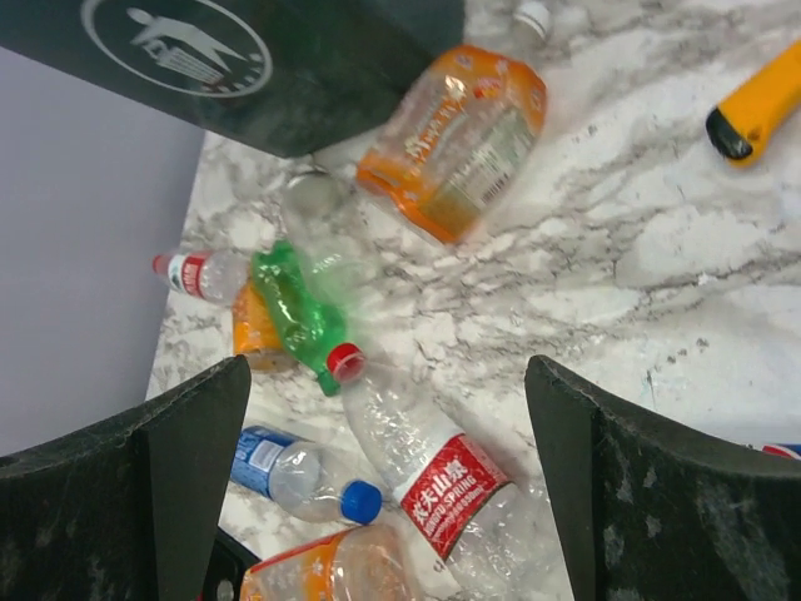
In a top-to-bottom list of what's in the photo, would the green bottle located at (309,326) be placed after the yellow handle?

Yes.

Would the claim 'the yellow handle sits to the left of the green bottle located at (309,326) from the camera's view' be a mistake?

Yes.

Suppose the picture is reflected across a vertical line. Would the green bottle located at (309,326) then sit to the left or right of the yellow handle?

Right.

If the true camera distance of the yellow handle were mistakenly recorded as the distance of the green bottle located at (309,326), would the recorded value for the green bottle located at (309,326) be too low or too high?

Too low.

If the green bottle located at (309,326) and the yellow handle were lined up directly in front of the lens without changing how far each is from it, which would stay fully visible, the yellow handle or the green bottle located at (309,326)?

The yellow handle.

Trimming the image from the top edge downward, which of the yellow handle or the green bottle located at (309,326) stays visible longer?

The green bottle.

